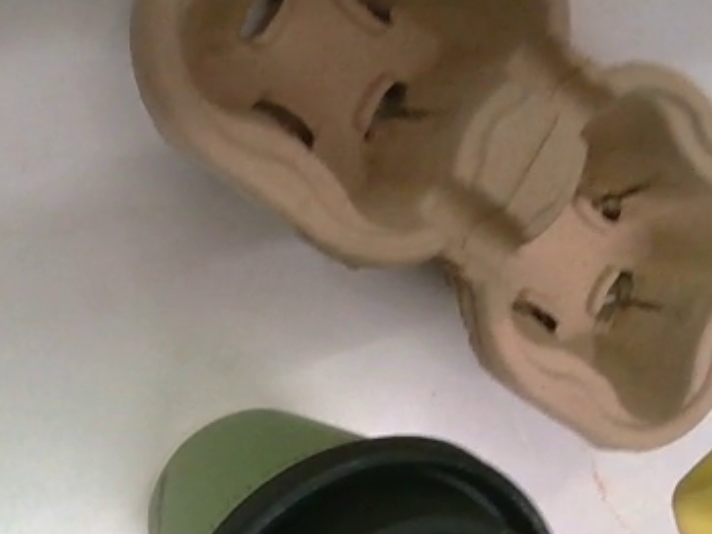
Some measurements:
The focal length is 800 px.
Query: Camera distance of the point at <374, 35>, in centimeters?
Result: Approx. 25.3 cm
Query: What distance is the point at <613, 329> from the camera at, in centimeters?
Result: Approx. 28.4 cm
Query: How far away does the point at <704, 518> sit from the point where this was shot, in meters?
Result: Approx. 0.159 m
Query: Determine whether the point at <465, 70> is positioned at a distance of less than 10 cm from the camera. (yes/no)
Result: No
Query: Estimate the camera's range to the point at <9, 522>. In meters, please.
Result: Approx. 0.227 m
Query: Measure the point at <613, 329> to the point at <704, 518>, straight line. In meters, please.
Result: Approx. 0.130 m
